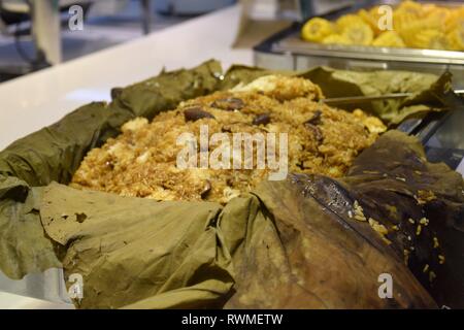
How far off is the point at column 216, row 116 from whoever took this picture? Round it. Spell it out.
Ninety-four centimetres

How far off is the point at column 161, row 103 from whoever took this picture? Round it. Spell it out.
One hundred four centimetres

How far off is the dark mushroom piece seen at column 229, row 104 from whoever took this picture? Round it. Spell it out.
Ninety-six centimetres

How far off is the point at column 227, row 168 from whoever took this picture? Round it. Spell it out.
Eighty-six centimetres

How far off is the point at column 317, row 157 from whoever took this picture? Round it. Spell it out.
Ninety-one centimetres

